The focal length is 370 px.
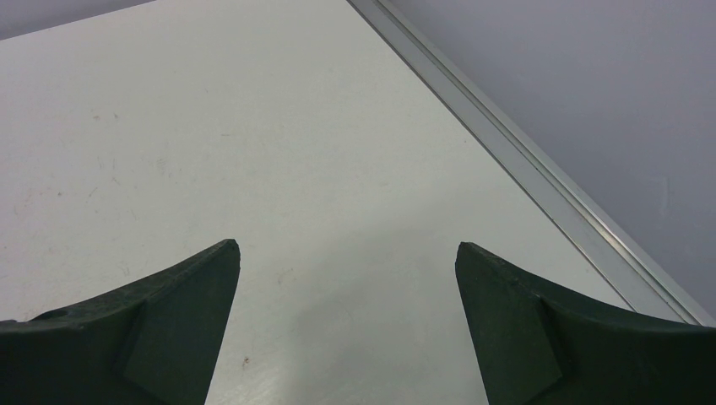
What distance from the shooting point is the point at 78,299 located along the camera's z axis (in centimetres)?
23.0

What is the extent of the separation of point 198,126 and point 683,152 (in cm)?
35.5

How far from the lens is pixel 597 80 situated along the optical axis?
0.874 feet

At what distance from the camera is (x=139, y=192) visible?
0.900ft

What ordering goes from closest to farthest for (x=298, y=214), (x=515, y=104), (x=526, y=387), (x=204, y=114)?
(x=526, y=387), (x=298, y=214), (x=204, y=114), (x=515, y=104)

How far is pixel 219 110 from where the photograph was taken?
320 millimetres

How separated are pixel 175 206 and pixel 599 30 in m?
0.326

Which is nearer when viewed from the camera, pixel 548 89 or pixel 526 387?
pixel 526 387

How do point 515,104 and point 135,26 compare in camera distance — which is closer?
point 515,104

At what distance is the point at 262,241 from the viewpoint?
25.1cm

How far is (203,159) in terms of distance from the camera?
0.290m

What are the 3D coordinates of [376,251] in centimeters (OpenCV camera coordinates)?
(1.4, 3.3, 24.7)

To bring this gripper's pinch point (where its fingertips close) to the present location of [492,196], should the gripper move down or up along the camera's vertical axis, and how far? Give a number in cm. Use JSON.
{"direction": "up", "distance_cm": 2.2}

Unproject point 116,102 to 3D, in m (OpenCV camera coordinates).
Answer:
(-0.215, -0.090, 0.327)

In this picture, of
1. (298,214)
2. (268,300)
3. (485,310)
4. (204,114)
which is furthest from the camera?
(204,114)

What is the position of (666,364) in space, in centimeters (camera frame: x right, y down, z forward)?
(4.4, 2.3, 5.1)

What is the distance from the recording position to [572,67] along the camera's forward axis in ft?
0.920

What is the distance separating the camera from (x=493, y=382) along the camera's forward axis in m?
0.111

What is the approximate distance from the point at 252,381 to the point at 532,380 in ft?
0.540

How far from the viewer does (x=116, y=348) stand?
0.233 ft

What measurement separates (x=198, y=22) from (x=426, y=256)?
35.0 cm

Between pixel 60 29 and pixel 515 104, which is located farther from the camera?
pixel 60 29

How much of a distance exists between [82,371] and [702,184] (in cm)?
32.1

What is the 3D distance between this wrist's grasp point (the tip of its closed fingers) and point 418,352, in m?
0.101

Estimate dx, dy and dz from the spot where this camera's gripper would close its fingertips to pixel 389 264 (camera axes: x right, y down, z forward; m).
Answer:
(0.026, 0.023, 0.093)

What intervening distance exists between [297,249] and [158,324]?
6.39 inches

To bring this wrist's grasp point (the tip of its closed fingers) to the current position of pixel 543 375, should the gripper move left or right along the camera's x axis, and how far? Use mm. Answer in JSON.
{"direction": "right", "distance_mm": 46}
